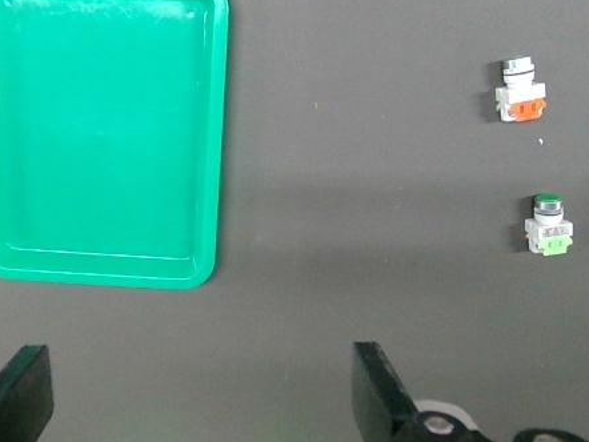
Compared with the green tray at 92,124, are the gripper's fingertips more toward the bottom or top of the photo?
bottom
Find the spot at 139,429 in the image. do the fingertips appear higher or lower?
higher
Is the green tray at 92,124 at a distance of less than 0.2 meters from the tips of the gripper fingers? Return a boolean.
false
